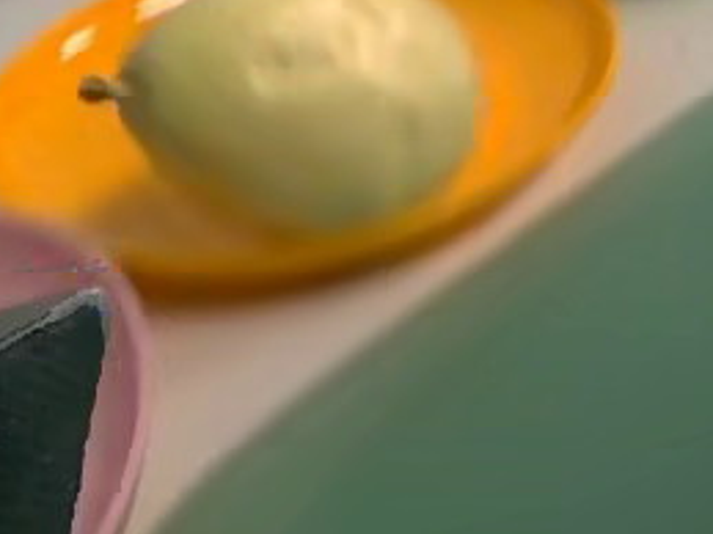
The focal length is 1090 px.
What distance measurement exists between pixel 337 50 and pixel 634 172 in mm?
91

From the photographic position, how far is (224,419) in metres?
0.241

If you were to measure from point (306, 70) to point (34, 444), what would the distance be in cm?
16.8

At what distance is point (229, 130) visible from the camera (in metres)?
0.243

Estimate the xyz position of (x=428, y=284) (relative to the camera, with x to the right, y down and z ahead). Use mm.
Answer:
(17, 4, 265)

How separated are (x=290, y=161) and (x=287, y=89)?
0.016 metres

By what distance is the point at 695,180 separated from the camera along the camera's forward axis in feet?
0.909

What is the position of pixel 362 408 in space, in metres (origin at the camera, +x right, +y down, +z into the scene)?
(0.001, 0.030, 0.234)

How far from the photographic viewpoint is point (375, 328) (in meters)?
0.256

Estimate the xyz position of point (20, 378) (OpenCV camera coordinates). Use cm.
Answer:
(-2.5, 0.8, 8.1)

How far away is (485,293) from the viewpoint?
257mm

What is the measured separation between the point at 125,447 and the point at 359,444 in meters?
0.047

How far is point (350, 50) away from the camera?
0.244m

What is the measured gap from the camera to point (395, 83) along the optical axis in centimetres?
24.8

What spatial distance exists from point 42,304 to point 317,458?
0.449 feet

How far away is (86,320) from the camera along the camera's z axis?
0.095 meters

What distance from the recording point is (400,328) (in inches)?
9.95

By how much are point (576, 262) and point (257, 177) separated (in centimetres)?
7.9
